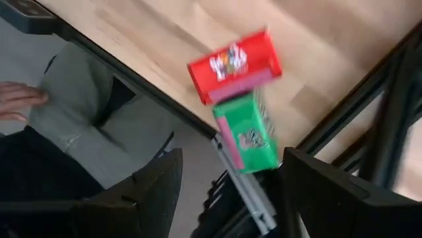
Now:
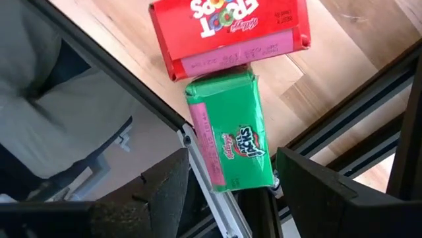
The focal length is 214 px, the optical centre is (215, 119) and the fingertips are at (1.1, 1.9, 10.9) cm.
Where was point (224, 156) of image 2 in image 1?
[241, 149]
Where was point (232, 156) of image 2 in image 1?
[246, 148]
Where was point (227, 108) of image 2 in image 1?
[239, 118]
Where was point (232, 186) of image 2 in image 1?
[249, 169]
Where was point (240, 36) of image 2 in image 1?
[239, 76]
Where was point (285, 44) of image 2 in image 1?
[266, 76]
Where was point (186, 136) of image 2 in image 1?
[218, 143]
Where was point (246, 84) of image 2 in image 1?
[249, 103]
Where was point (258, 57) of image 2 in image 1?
[252, 86]
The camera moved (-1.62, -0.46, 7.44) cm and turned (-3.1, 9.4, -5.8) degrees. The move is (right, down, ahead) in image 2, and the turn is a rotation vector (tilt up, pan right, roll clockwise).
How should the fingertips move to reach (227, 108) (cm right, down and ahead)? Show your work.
In image 1: (239, 118)
Lens distortion: small
With the camera's turn undone = (239, 118) rotated by (3.1, -9.4, 5.8) degrees = (204, 107)
Parallax in x = 204 − 227 = -23 px
Pixels from centre = 204 − 215 = -11 px
Depth = (focal length × move right − pixels from centre × move ahead) / parallax = (214 × (-1.62) − (-11) × 7.44) / (-23) = (-346.68 − (-81.84)) / (-23) = -264.84 / (-23) = 11.5 cm
Right of the camera = (x − centre x) × depth / focal length = (227 − 215) × 11.5 / 214 = 0.6 cm
Down from the camera = (y − centre y) × depth / focal length = (108 − 119) × 11.5 / 214 = -0.6 cm
From the fingertips = (right, down, depth) − fingertips = (0.6, -0.6, 11.5) − (1.1, 1.9, 10.9) = (-0.5, -2.5, 0.6) cm
Between the fingers? no
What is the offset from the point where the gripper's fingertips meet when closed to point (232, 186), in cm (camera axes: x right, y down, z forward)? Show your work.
In image 1: (249, 169)
Lens distortion: small
With the camera's turn undone = (249, 169) rotated by (3.1, -9.4, 5.8) degrees = (209, 158)
Parallax in y = 158 − 186 = -28 px
Pixels from centre = 158 − 119 = 39 px
Depth = (focal length × move down − pixels from centre × move ahead) / parallax = (214 × (-0.46) − 39 × 7.44) / (-28) = (-98.44 − 290.16) / (-28) = -388.6 / (-28) = 13.9 cm
Right of the camera = (x − centre x) × depth / focal length = (232 − 215) × 13.9 / 214 = 1.1 cm
Down from the camera = (y − centre y) × depth / focal length = (186 − 119) × 13.9 / 214 = 4.4 cm
From the fingertips = (right, down, depth) − fingertips = (1.1, 4.4, 13.9) − (1.1, 1.9, 10.9) = (0.0, 2.5, 3.0) cm
Between the fingers? no
